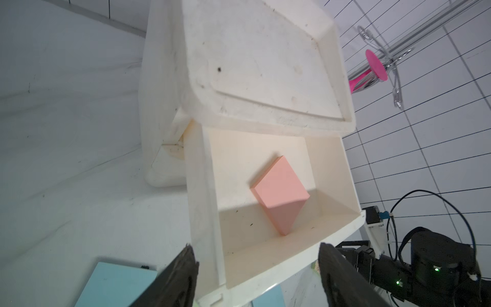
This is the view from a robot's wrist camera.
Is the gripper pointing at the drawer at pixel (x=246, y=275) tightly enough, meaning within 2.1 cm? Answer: No.
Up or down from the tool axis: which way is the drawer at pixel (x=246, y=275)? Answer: Down.
